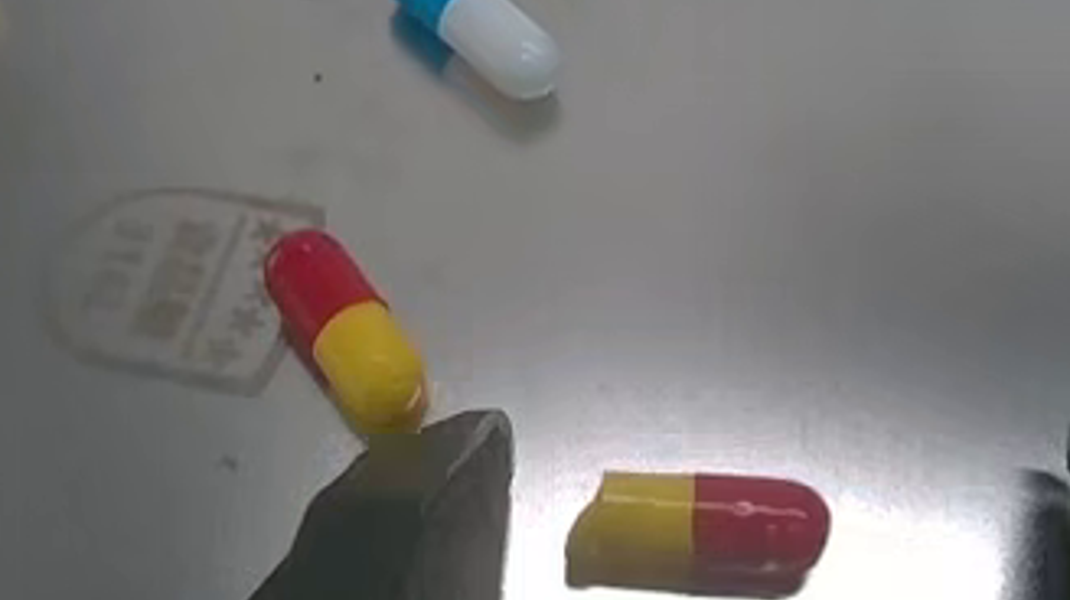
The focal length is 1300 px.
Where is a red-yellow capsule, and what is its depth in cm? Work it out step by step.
Location: (693, 533)
Endpoints: (576, 524), (827, 537)
Span in pixels = sqrt((827 - 576)^2 + (537 - 524)^2) = 251 px
Physical span: about 2.0 cm
Depth = focal length * physical span / span in pixels = 1300 * 2.0 / 251 = 10.4 cm
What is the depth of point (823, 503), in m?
0.10
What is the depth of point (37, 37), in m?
0.13
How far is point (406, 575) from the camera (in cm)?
8.2
